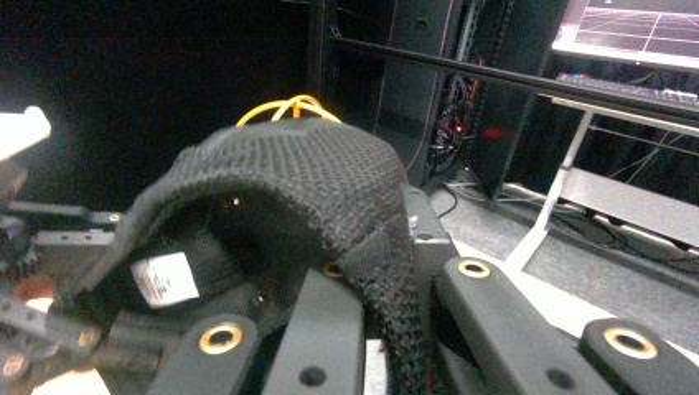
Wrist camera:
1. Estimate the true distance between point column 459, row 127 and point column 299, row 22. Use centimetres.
roughly 112cm
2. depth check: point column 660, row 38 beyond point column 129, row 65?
yes
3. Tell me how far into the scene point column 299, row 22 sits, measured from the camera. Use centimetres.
roughly 140cm
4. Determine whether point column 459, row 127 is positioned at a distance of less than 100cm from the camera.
no
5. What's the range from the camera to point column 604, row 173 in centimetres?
roughly 171cm
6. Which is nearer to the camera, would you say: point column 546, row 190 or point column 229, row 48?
point column 229, row 48
